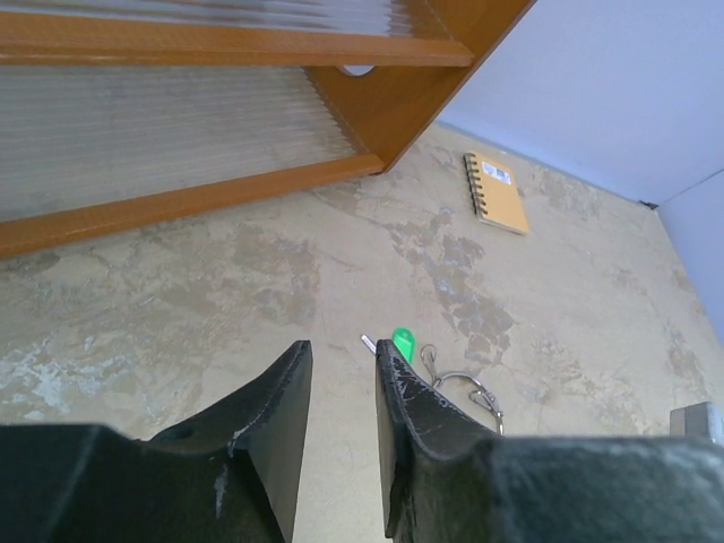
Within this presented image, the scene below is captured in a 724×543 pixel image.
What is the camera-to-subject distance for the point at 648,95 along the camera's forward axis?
611 mm

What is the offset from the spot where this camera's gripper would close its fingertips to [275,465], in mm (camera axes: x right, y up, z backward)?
(-10, -12, 64)

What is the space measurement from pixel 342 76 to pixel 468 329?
0.29 metres

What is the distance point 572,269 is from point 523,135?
219 millimetres

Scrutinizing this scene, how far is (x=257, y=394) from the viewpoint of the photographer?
0.10 meters

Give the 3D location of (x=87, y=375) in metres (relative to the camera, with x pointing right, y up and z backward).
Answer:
(-0.166, -0.059, -0.258)

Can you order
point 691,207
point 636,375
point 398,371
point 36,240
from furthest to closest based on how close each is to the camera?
1. point 691,207
2. point 636,375
3. point 36,240
4. point 398,371

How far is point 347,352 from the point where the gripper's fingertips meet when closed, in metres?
0.21

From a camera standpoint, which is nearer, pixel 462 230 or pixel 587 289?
pixel 462 230

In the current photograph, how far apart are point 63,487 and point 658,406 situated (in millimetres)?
655

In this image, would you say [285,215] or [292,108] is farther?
[292,108]

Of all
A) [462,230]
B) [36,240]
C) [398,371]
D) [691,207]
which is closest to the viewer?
[398,371]

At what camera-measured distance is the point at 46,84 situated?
1.062ft

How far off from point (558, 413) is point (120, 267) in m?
0.42

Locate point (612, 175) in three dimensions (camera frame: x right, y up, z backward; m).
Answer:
(0.430, 0.175, -0.766)

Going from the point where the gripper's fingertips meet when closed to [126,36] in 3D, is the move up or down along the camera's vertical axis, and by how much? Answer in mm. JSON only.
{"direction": "up", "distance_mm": 123}

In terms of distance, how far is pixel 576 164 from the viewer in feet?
2.38

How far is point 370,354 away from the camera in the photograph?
364mm

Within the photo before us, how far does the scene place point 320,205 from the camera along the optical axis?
40.8 cm

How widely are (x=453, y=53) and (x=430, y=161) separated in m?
0.20

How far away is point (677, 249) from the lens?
816 millimetres

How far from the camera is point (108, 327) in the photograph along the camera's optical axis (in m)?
0.27

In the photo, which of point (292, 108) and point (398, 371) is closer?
point (398, 371)

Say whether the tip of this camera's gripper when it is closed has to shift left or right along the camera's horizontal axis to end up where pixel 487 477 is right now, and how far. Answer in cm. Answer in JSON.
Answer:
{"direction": "right", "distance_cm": 1.7}

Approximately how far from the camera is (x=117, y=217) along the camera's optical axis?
282 millimetres

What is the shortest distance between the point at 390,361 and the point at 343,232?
29.8cm

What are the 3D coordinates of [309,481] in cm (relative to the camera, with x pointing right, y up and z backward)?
(-3.9, -13.8, -29.4)
